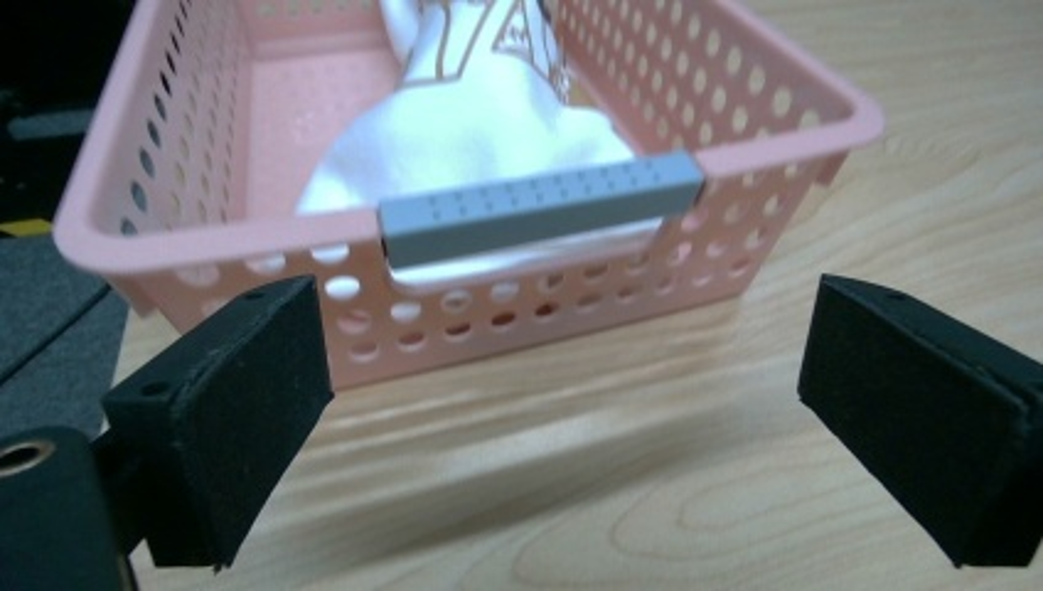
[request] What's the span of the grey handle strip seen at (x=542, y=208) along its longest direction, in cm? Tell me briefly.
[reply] Roughly 7.8 centimetres.
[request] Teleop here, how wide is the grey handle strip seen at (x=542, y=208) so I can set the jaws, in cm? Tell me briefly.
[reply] Looks like 1.4 centimetres.
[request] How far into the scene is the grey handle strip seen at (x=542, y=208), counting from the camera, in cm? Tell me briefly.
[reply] Depth: 12.2 centimetres.
